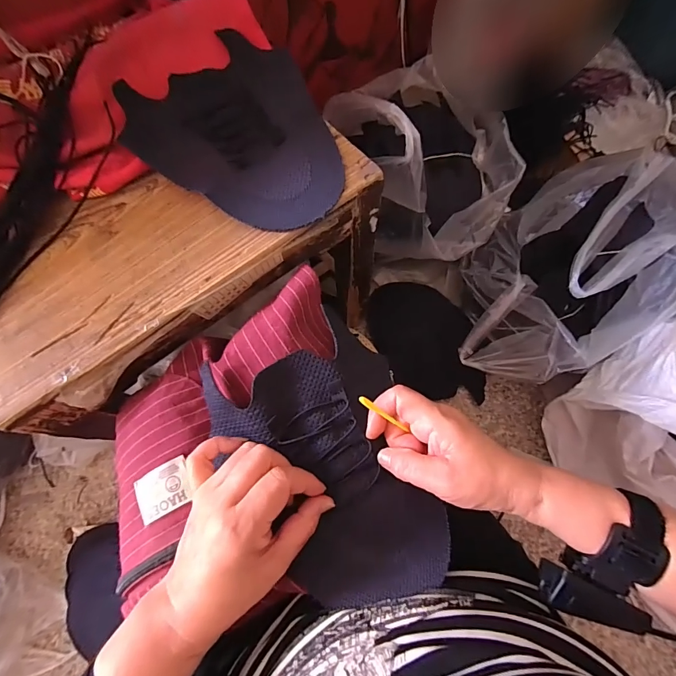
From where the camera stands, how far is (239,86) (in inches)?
16.29

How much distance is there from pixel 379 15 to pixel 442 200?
0.427m

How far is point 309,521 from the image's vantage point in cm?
28.4

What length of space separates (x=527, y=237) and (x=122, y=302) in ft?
1.752

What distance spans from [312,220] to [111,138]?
0.225 m

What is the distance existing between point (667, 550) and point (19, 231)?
0.602 m

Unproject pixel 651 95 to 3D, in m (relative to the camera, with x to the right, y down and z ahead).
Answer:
(0.793, -0.613, 0.946)

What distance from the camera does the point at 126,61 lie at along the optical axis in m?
0.409

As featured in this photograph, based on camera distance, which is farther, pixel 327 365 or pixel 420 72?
pixel 420 72

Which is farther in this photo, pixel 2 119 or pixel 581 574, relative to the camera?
pixel 2 119

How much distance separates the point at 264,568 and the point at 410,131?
44.5 centimetres

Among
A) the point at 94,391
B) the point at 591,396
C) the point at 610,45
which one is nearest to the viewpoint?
the point at 94,391

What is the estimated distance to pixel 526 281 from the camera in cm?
57.7

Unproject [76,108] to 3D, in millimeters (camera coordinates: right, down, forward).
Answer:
(-276, -242, 395)

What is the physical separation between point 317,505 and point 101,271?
0.301 metres

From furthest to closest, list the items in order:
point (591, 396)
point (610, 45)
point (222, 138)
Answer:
point (610, 45) > point (591, 396) > point (222, 138)

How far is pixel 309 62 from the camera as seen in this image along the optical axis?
2.270ft

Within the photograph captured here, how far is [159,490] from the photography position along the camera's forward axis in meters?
0.331

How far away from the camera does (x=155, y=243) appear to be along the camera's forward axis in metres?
0.373

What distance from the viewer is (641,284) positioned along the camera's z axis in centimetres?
54.0

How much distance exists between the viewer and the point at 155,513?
32.7 cm

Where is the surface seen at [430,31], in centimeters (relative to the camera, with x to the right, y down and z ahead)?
(21.5, -71.4, 87.3)

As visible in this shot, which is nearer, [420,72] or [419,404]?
[419,404]
